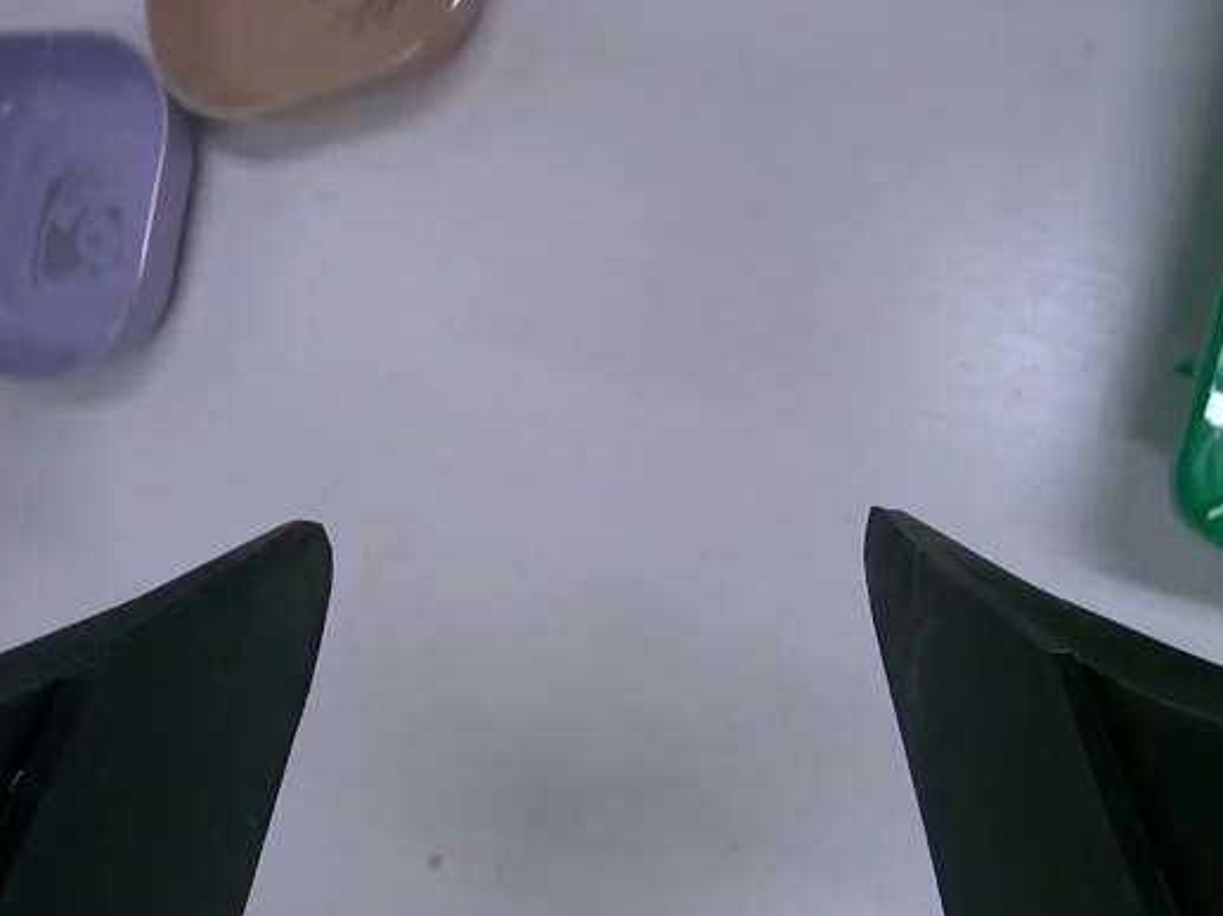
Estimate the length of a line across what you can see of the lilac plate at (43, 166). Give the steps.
Physical size: about 14.3 cm
Opposite edges: (9, 372), (61, 33)
Size in the image = sqrt((61 - 9)^2 + (372 - 33)^2) = 343 px
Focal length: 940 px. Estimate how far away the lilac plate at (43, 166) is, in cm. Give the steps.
Depth = focal length * physical size / size in the image = 940 * 14.3 / 343 = 39.2 cm
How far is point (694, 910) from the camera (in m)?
0.295
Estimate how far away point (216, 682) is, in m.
0.108
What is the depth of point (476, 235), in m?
0.346
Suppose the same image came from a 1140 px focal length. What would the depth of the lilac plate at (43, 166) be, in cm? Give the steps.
Depth = focal length * physical size / size in the image = 1140 * 14.3 / 343 = 47.5 cm
